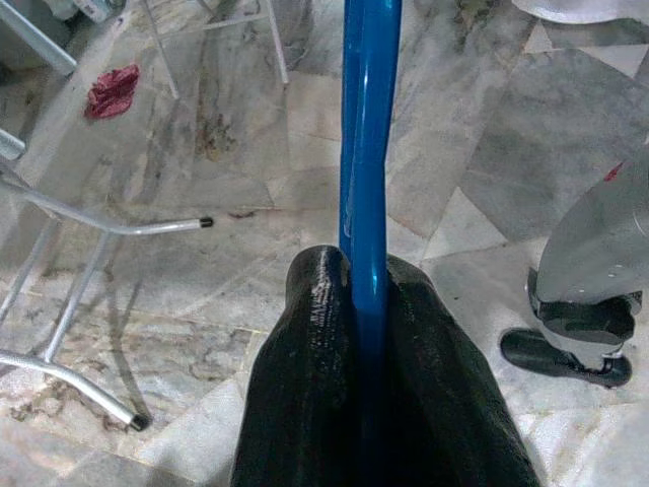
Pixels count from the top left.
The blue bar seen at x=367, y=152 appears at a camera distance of 0.071 m.
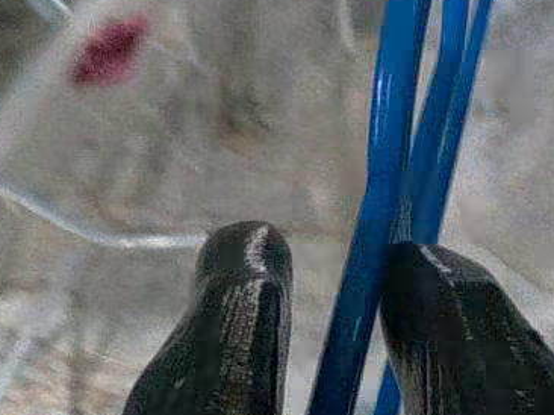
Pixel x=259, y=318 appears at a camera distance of 0.072 m.
